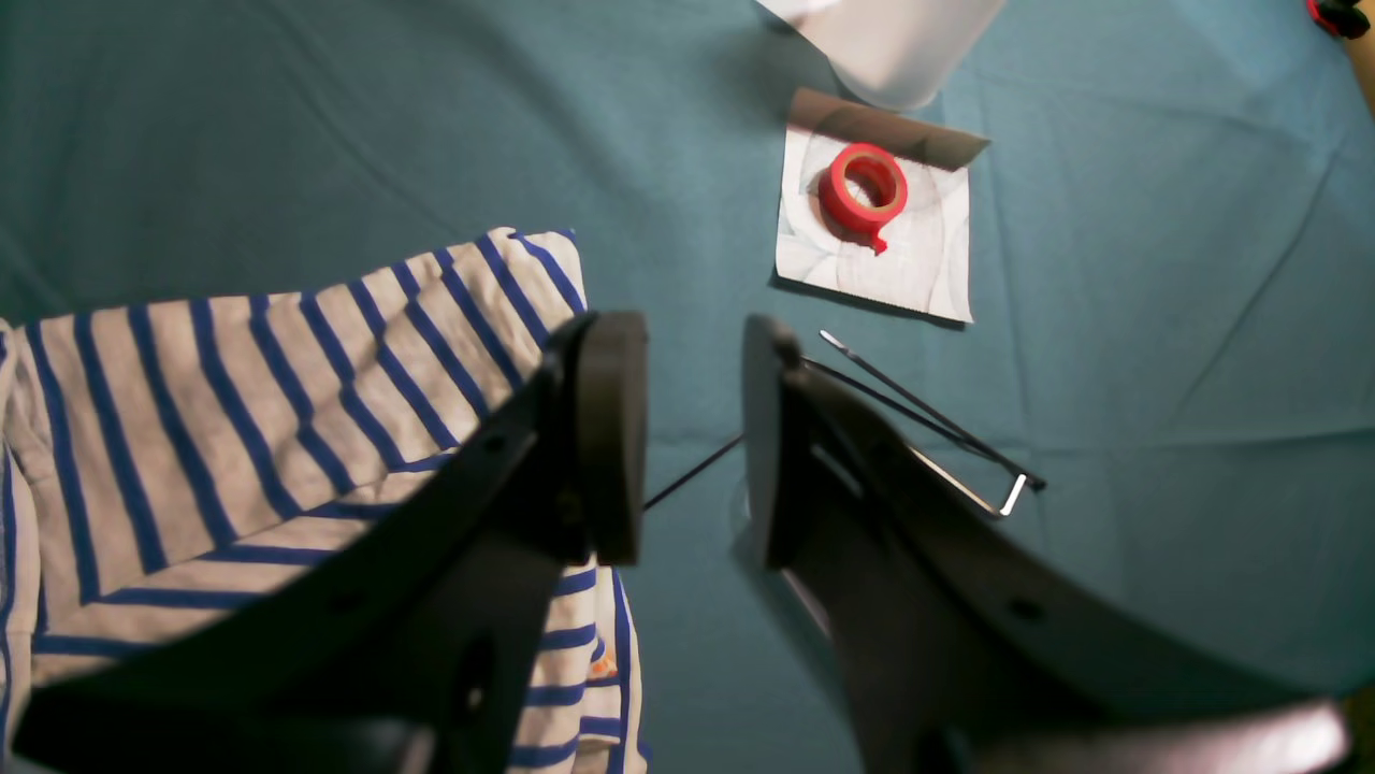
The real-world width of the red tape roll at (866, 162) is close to 1.8 in.
